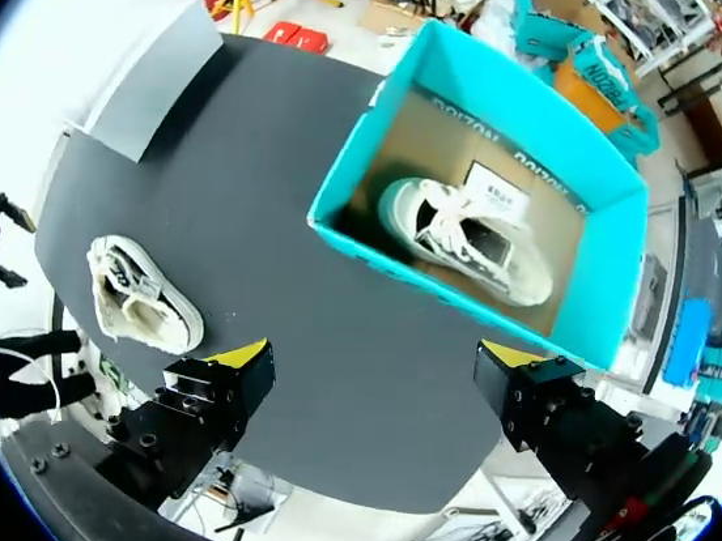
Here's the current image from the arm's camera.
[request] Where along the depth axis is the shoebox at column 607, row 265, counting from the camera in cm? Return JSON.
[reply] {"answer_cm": 29.7}
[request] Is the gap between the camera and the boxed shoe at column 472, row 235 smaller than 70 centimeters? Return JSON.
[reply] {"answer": true}
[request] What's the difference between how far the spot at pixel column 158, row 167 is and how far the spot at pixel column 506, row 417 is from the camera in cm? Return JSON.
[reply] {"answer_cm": 27.1}
